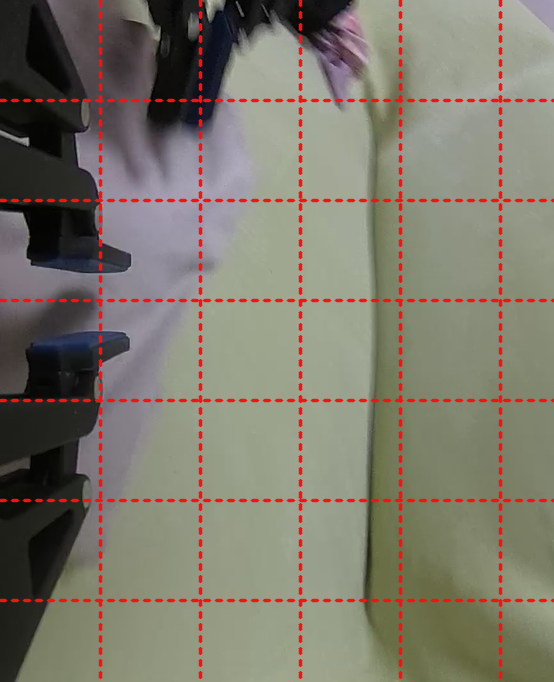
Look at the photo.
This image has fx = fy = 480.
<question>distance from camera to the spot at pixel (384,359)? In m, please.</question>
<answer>0.565</answer>
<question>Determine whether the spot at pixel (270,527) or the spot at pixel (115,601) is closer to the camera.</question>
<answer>spot at pixel (115,601)</answer>
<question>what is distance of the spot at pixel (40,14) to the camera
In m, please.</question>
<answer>0.060</answer>
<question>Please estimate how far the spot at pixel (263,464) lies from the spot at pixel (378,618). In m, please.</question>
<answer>0.263</answer>
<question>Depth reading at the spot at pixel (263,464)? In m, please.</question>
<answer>0.314</answer>
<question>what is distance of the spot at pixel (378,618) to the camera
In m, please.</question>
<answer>0.431</answer>
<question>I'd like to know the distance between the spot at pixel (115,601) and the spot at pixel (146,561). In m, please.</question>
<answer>0.027</answer>
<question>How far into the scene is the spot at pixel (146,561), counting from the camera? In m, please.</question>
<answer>0.213</answer>
